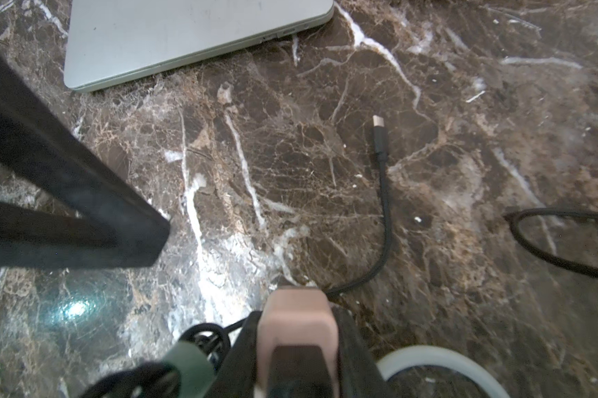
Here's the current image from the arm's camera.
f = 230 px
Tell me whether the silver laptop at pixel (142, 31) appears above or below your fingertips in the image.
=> above
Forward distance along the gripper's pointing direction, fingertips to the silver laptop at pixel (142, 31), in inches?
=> 5.8
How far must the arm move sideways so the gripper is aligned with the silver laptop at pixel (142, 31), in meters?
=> left 0.121
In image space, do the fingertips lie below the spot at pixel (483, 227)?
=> yes
